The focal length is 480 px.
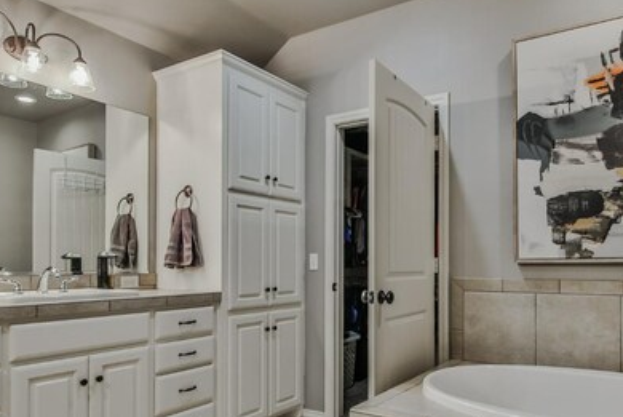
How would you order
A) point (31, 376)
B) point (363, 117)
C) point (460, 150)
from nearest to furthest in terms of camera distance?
1. point (31, 376)
2. point (460, 150)
3. point (363, 117)

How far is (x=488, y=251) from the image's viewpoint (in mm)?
2549

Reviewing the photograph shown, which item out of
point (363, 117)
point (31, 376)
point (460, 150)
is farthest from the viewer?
point (363, 117)

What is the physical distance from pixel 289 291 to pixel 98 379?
1.29m

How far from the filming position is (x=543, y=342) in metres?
2.30

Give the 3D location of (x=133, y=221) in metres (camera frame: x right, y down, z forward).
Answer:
(-1.07, 0.09, 3.09)

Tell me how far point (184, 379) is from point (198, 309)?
375 mm

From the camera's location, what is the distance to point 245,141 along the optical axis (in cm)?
299

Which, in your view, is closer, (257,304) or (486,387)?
(486,387)

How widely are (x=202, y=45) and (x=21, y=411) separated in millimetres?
2428

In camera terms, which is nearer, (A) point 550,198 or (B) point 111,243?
(A) point 550,198

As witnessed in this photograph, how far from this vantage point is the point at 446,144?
2.73m

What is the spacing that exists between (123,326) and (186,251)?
24.6 inches

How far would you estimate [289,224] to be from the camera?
10.6ft

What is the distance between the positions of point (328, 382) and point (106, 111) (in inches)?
85.4

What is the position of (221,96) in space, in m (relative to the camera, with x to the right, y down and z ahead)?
(-0.49, -0.62, 2.88)

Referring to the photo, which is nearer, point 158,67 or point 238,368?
point 238,368

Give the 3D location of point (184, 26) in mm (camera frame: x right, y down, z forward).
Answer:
(-761, -1111, 3219)

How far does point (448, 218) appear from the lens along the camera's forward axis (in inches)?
106

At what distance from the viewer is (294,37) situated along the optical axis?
11.7 ft

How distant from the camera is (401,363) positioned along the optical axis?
2.19 metres

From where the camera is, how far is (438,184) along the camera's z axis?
2.73 meters

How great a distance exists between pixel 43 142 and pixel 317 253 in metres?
1.67
